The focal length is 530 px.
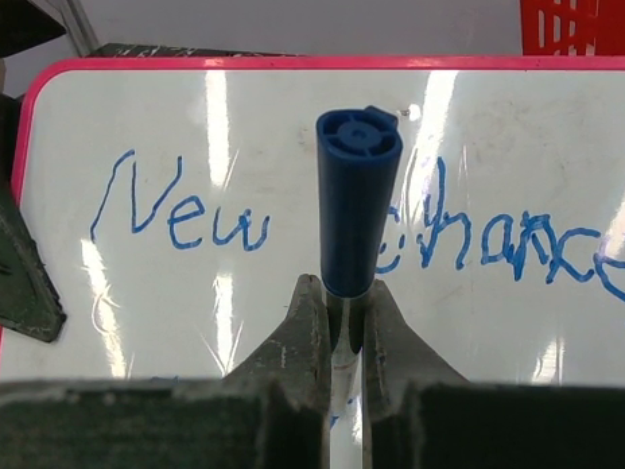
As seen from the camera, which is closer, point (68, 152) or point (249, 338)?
point (249, 338)

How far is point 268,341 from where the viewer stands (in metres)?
0.102

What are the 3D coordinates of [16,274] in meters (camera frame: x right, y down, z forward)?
(-0.133, 0.018, 0.249)

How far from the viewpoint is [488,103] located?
221 mm

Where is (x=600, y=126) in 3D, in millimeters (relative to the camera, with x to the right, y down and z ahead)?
(120, -45, 209)

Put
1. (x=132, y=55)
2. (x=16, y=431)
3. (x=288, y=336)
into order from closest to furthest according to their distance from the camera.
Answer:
(x=16, y=431)
(x=288, y=336)
(x=132, y=55)

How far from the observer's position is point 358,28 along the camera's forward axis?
26.75 inches

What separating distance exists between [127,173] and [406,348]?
196mm

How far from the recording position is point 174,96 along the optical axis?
252 mm

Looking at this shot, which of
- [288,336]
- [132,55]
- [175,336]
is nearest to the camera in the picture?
[288,336]

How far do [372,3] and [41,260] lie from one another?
53.2 centimetres

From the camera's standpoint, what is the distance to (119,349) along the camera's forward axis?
0.796ft

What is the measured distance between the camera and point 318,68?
236 millimetres

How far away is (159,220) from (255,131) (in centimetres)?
6.0

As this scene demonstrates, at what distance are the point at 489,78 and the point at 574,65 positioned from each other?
0.035 m

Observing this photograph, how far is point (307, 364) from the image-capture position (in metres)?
0.089

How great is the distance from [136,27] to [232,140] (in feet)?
2.320

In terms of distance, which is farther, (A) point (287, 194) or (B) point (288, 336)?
(A) point (287, 194)

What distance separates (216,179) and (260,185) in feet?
0.070

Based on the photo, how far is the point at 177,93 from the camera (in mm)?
252

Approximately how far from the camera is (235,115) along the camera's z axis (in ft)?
0.801

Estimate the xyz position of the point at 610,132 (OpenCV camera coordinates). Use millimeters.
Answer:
(124, -42, 207)

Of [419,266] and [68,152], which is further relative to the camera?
[68,152]
